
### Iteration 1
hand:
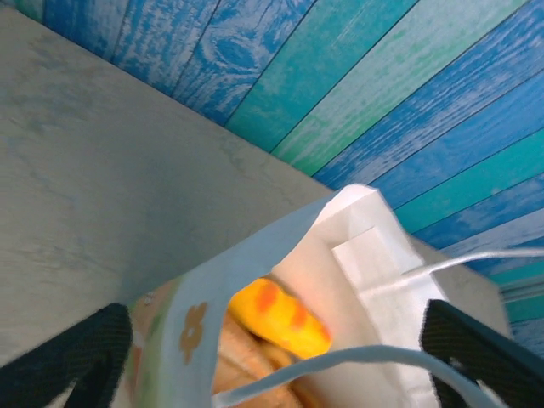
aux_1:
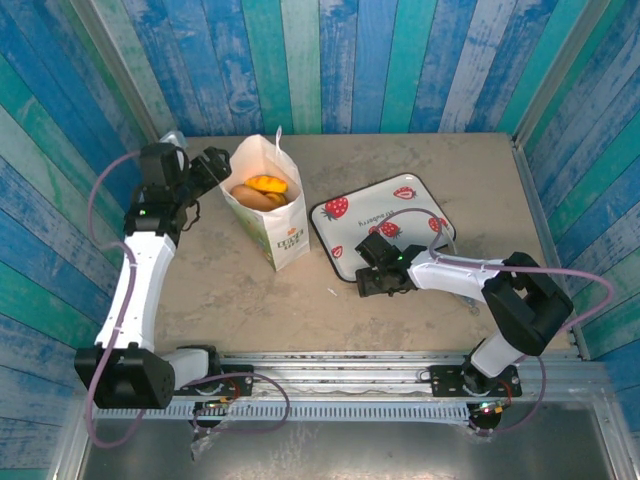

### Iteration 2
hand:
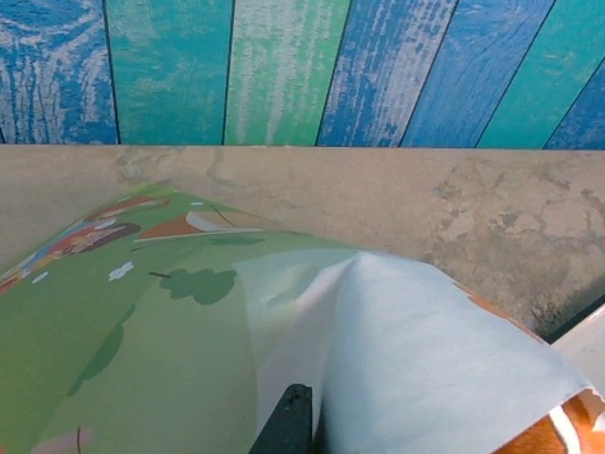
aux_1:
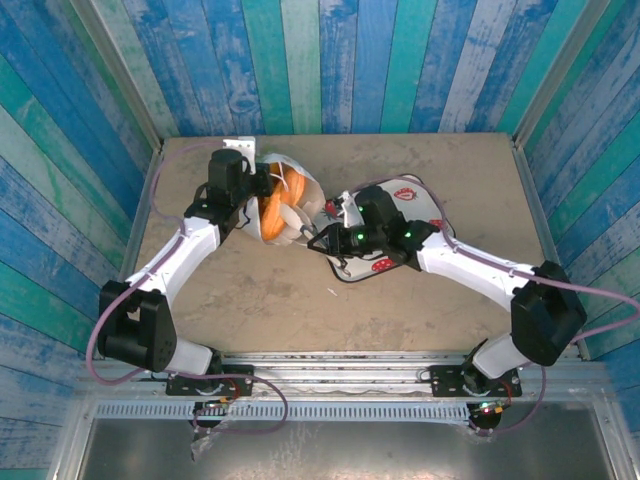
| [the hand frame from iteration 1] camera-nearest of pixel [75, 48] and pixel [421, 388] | Pixel [421, 388]. |
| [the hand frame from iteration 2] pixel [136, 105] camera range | 45 cm. |
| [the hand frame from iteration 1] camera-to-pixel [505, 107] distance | 47 cm. |
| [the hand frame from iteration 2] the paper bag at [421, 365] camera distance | 9 cm. |
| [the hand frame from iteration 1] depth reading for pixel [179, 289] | 19 cm. |
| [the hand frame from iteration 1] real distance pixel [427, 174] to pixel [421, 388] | 45 cm. |
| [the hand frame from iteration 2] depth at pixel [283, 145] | 51 cm. |
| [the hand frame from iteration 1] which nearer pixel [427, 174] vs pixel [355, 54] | Pixel [355, 54]. |
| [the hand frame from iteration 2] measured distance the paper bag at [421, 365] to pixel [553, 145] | 59 cm. |
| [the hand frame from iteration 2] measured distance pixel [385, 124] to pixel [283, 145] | 11 cm. |
